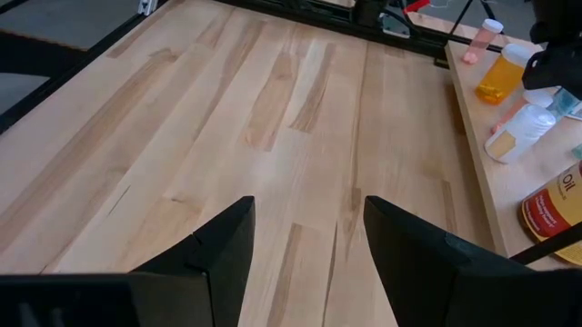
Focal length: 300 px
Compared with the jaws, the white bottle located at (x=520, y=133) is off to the right.
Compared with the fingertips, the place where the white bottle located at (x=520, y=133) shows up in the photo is higher.
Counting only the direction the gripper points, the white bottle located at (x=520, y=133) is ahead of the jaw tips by 20 cm.
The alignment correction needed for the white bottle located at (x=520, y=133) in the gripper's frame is 22 cm right and 2 cm down.
